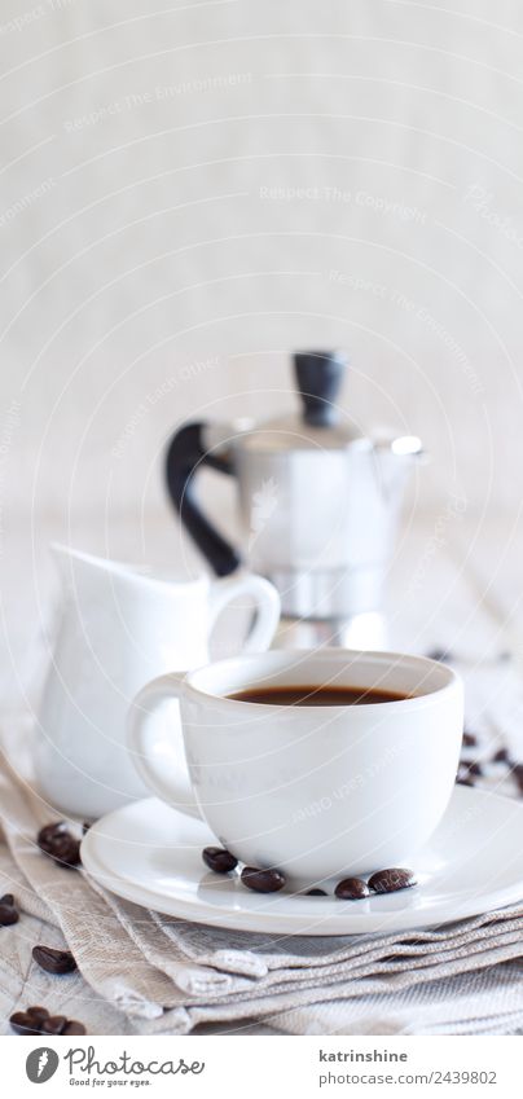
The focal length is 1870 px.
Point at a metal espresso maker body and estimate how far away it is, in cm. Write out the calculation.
Location: (304, 506)
Opposite edges: (294, 356), (359, 646)
Apparent size = √((359 - 294)² + (646 - 356)²) = 297 px
Real size ≈ 15.0 cm
Distance = focal length · real size / apparent size = 1870 · 15.0 / 297 = 94.4 cm
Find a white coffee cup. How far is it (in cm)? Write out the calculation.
Location: (310, 760)
Opposite edges: (131, 750), (455, 765)
Apparent size = √((455 - 131)² + (765 - 750)²) = 324 px
Real size ≈ 9.7 cm
Distance = focal length · real size / apparent size = 1870 · 9.7 / 324 = 56.0 cm
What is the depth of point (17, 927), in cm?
58.2
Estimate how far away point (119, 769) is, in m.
0.665
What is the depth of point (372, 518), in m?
0.942
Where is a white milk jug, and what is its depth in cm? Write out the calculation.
Location: (118, 667)
Opposite edges: (43, 794), (201, 576)
Apparent size = √((201 - 43)² + (794 - 576)²) = 269 px
Real size ≈ 9.6 cm
Distance = focal length · real size / apparent size = 1870 · 9.6 / 269 = 66.7 cm
